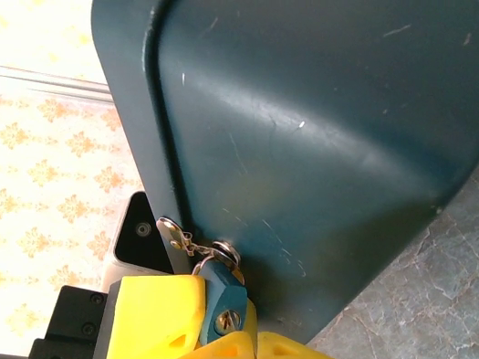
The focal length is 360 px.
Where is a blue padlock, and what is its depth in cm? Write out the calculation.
Pixel: (224, 319)
Opposite edges: (207, 301), (247, 301)
Size in the image = 247 - 207 = 40 px
Actual size ≈ 1.3 cm
Depth = focal length * actual size / size in the image = 360 * 1.3 / 40 = 11.7 cm
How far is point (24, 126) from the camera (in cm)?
71.9
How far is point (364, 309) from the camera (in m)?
0.255
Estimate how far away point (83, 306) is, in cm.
16.6
